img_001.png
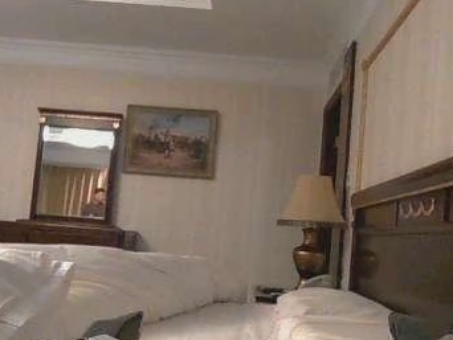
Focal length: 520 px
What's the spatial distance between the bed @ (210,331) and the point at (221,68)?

3.05 m

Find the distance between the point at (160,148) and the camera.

4.33 m

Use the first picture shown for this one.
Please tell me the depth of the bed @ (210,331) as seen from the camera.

1.68 m

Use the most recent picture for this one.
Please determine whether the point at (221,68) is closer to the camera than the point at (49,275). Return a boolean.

false

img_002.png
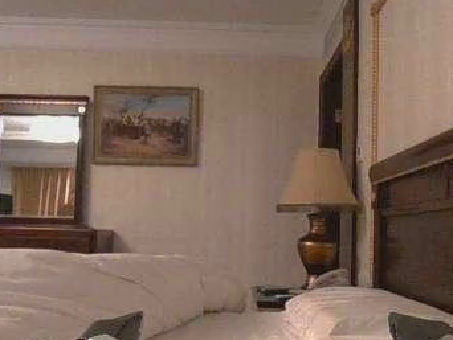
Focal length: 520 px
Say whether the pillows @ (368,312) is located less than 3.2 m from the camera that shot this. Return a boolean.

true

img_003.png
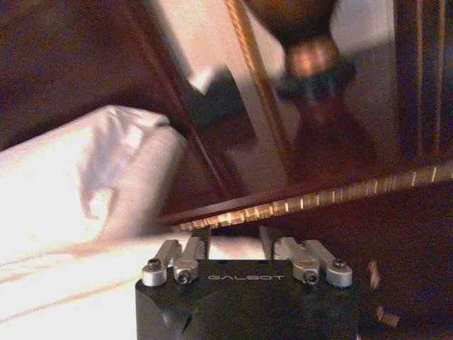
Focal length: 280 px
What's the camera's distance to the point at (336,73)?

0.56 m

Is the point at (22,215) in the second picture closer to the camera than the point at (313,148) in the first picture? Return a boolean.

true

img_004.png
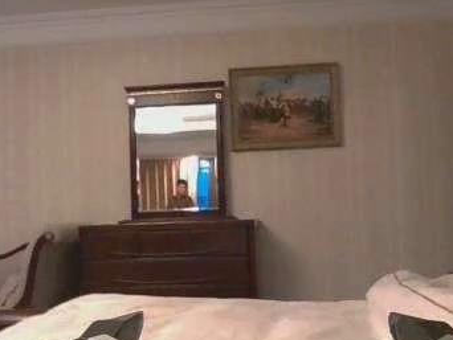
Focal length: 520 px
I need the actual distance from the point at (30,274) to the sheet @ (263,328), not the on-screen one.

2.17 m

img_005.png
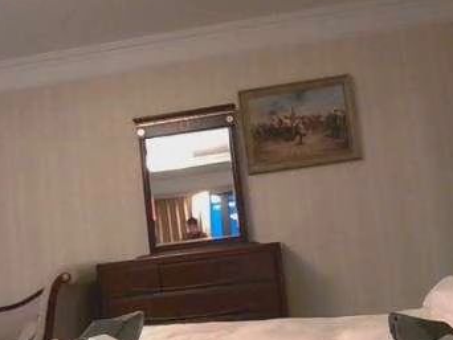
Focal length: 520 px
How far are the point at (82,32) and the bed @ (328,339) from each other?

2.95 m

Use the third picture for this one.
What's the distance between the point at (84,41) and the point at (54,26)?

0.07 m

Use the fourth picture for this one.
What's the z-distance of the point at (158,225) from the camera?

3.17 m

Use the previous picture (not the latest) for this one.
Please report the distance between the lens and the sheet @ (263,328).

1.24 m

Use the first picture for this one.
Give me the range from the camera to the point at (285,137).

4.32 m

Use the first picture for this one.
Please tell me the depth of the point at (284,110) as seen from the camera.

4.35 m

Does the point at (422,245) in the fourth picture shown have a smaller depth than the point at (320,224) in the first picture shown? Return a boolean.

false

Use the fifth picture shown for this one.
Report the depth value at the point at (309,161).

3.41 m

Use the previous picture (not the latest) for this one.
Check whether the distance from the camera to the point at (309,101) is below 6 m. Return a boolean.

true

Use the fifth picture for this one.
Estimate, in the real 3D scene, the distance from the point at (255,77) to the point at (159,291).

1.56 m

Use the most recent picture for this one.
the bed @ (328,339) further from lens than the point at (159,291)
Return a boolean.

false

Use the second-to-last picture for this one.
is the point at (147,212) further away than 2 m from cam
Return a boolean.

true

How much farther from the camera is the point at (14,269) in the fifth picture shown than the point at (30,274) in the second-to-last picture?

0.56 m

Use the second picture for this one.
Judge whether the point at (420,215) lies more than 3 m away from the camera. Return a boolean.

false

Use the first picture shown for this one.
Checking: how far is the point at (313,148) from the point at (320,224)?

1.49 m

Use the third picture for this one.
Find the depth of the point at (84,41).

0.71 m

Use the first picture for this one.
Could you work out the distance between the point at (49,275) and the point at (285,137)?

3.32 m

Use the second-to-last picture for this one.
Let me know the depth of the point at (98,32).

3.78 m

